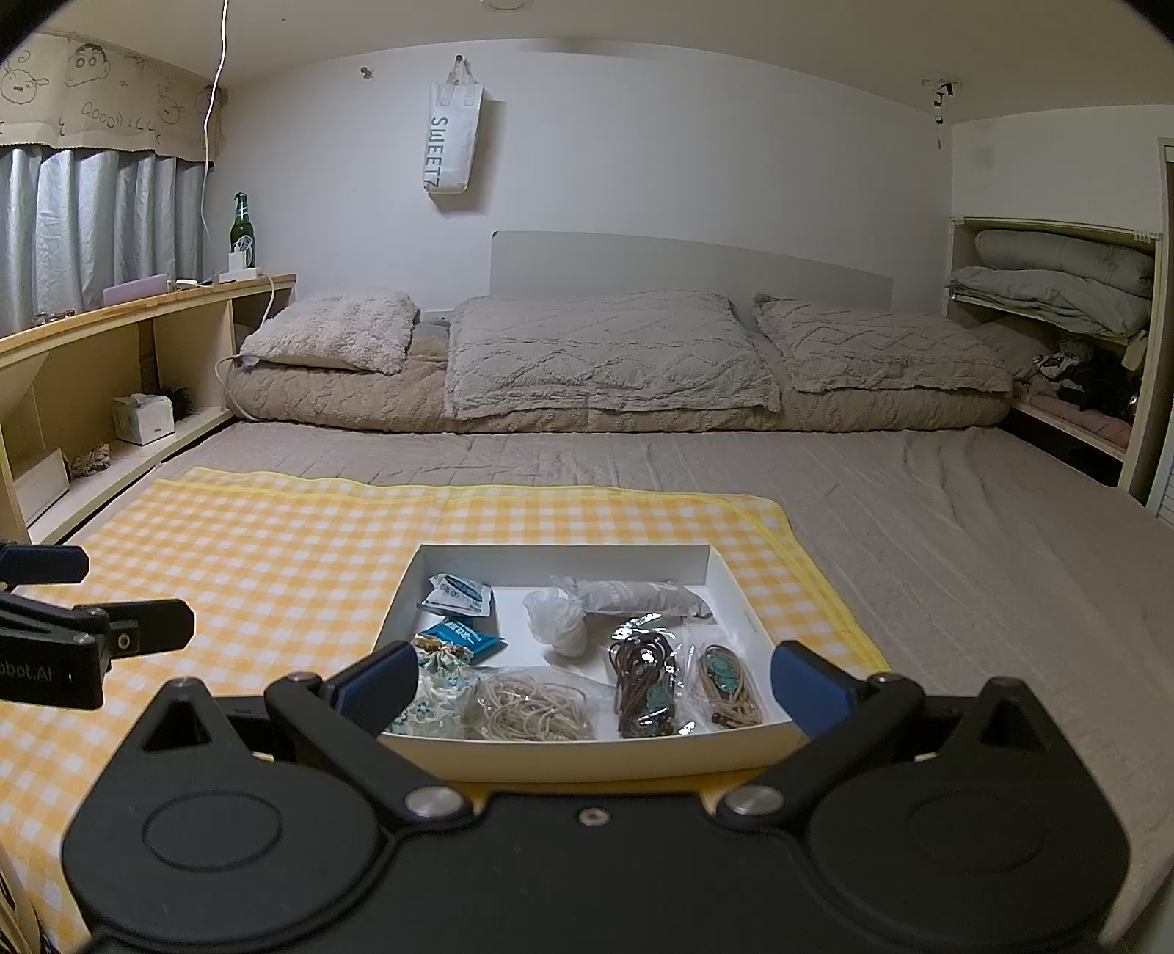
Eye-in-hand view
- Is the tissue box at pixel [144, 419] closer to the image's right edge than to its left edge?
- No
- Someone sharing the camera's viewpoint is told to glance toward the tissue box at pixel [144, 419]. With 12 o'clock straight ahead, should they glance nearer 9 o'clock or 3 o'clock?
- 9 o'clock
